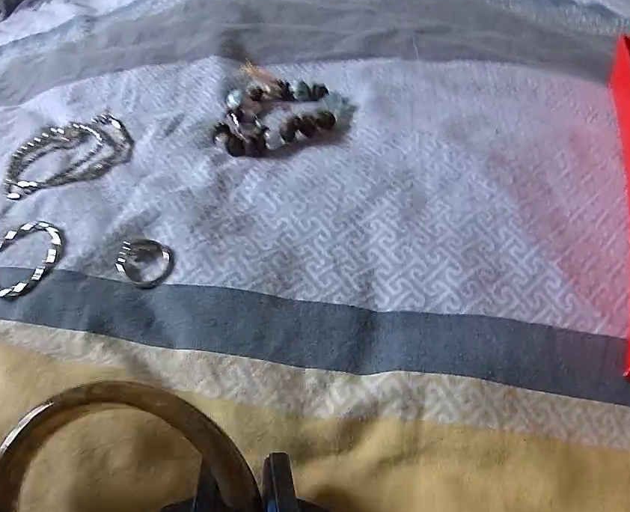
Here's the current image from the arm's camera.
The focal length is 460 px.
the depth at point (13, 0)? 0.870 metres
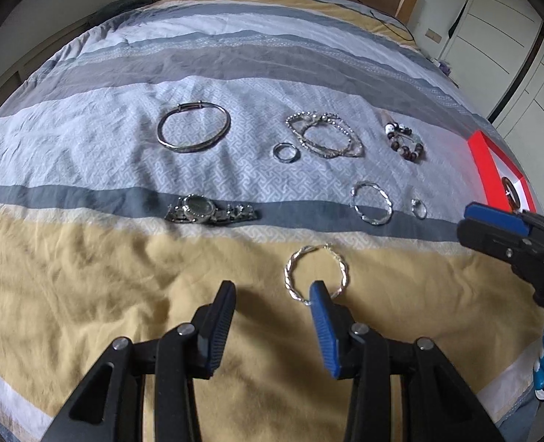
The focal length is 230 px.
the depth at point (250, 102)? 0.212 metres
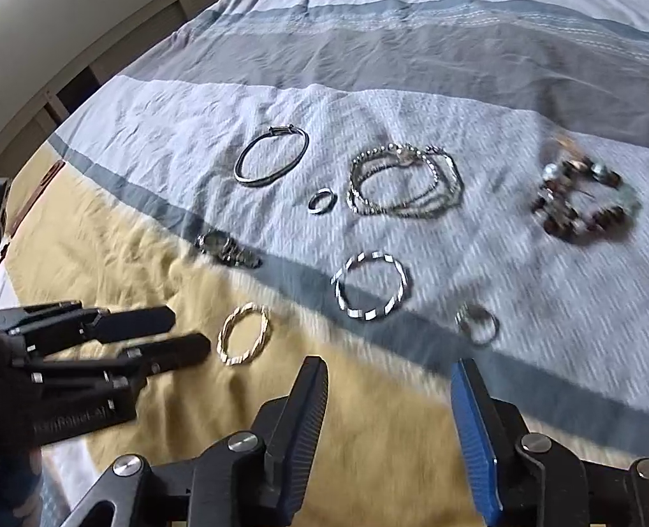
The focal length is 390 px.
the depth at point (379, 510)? 0.144 metres
